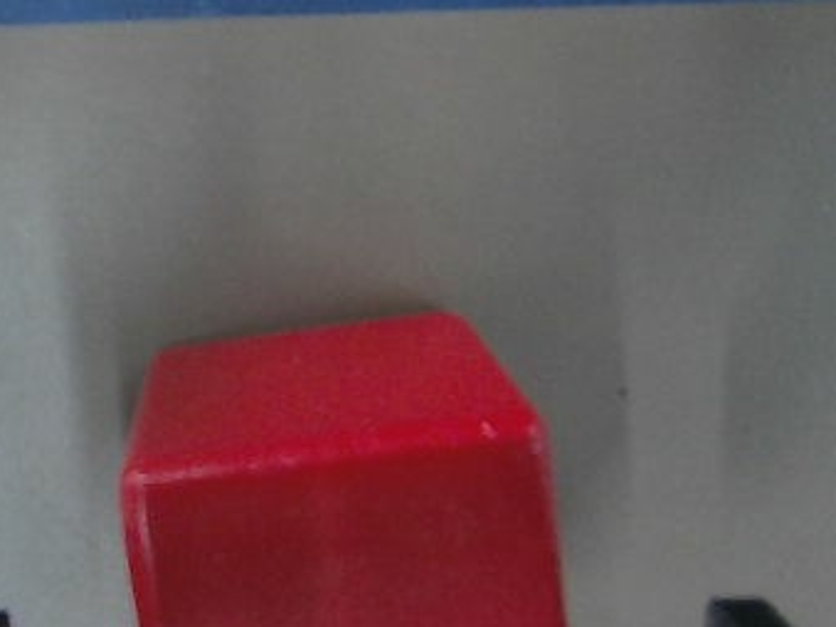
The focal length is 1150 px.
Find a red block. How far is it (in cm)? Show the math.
Position in the image: (341, 531)
Endpoints: (137, 597), (556, 552)
Size in pixels = sqrt((556 - 137)**2 + (597 - 552)**2) = 421 px
Actual size ~ 4.7 cm
Depth = focal length * actual size / size in pixels = 1150 * 4.7 / 421 = 12.8 cm
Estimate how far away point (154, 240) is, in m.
0.172
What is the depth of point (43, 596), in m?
0.181
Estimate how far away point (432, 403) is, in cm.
13.5
